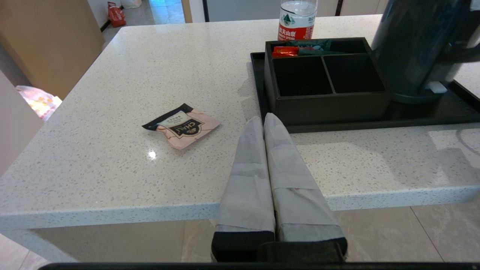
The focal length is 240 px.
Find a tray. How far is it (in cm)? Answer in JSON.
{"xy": [455, 110], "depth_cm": 39.0}
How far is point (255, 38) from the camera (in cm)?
59.9
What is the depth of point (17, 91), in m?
1.31
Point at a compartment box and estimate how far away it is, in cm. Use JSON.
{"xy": [325, 88], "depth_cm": 34.5}
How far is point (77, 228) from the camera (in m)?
0.36
